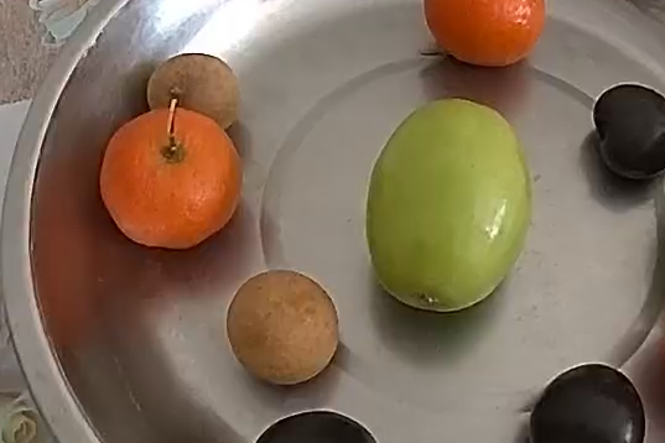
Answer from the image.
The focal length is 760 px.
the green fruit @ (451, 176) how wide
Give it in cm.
To fit around the green fruit @ (451, 176), the fingers should spread 4 cm.
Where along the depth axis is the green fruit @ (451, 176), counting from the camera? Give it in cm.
The camera sees the green fruit @ (451, 176) at a depth of 16 cm.
